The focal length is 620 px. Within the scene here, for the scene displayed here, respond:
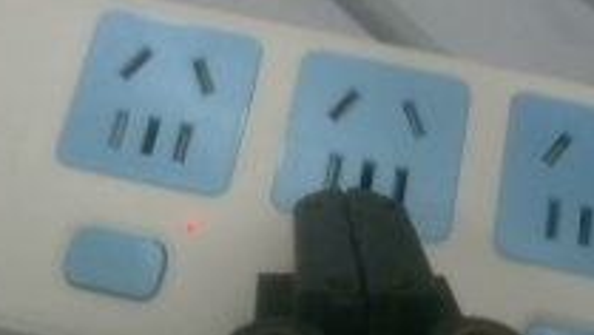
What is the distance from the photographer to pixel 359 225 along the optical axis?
87 mm

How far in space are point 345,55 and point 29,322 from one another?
0.256 feet

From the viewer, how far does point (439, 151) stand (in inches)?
4.71

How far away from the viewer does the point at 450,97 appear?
12.3 centimetres

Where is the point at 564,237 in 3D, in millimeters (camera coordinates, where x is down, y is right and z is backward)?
(13, 50, -116)

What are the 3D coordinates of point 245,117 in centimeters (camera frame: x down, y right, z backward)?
(-1.0, -1.0, -12.0)

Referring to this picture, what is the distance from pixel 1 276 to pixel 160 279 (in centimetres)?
2.9

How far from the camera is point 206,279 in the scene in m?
0.11

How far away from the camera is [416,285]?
0.249ft

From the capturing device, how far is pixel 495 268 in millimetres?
114

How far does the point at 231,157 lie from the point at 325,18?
2.41 inches

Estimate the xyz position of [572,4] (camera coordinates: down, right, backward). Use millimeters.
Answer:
(-43, 73, -165)

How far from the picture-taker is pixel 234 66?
12.4 cm

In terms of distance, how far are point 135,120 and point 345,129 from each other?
0.134 feet

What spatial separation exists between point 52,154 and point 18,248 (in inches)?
0.74

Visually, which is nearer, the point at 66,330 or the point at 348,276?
the point at 348,276

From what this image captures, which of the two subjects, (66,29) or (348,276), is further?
(66,29)

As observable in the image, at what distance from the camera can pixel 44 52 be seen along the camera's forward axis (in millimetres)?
124

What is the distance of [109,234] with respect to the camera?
4.45 inches

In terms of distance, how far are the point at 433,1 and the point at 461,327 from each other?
0.370 ft
